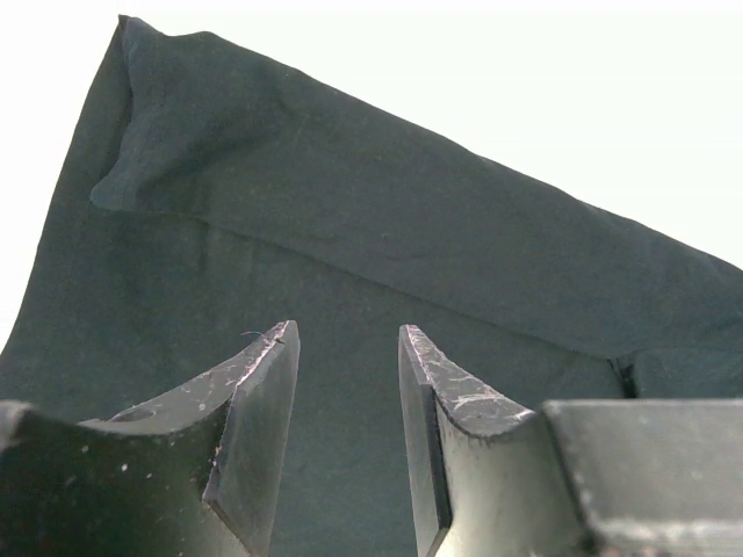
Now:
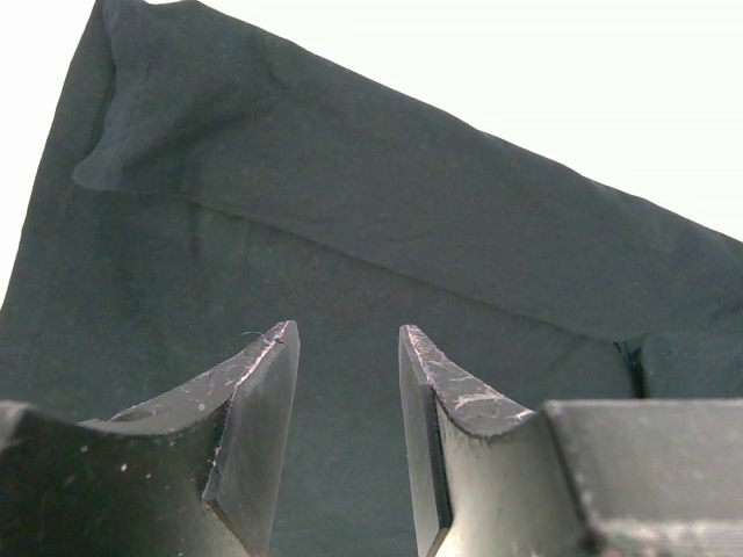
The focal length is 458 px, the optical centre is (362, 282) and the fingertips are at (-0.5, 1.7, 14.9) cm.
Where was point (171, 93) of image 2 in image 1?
[185, 118]
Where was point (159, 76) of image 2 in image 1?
[174, 102]
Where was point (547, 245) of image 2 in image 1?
[541, 264]
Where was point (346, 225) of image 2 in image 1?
[349, 244]
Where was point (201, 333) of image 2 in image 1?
[207, 348]
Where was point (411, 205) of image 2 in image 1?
[411, 226]
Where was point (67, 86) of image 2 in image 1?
[86, 111]
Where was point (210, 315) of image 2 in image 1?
[216, 331]
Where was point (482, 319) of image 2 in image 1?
[479, 336]
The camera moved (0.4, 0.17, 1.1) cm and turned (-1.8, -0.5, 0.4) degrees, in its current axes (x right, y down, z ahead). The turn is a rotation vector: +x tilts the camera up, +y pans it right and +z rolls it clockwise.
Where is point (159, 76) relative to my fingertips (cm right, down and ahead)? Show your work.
Same point in image 1: (174, 102)
Lens distortion: small
Without the rotation = (174, 102) rotated by (1.8, 0.5, -0.4) degrees = (175, 87)
Shift in x = 175 − 159 = 16 px
Pixels from centre = 175 − 362 = -187 px
Depth = (focal length × move right − pixels from centre × move ahead) / shift = (458 × 0.4 − (-187) × 1.1) / 16 = (183.2 − (-205.7)) / 16 = 388.9 / 16 = 24.3 cm
Right of the camera ≈ -10.9 cm
Down from the camera ≈ -11.1 cm
Offset = (right, down, depth) − fingertips = (-10.9, -11.1, 24.3) − (-0.5, 1.7, 14.9) = (-10.4, -12.8, 9.4) cm
If I closed now, would that point be between the fingertips? no
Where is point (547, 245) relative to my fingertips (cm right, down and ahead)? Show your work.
Same point in image 1: (541, 264)
Lens distortion: small
Without the rotation = (541, 264) rotated by (1.8, 0.5, -0.4) degrees = (546, 248)
Shift in y = 248 − 245 = 3 px, too small to triangulate
Depth by eye ≈ 34.9 cm
Right of the camera = (x − centre x) × depth / focal length = (547 − 362) × 34.9 / 458 = 14.1 cm
Down from the camera = (y − centre y) × depth / focal length = (245 − 282) × 34.9 / 458 = -2.8 cm
Offset = (right, down, depth) − fingertips = (14.1, -2.8, 34.9) − (-0.5, 1.7, 14.9) = (14.6, -4.5, 20.0) cm
If I closed now, would that point be between the fingertips? no
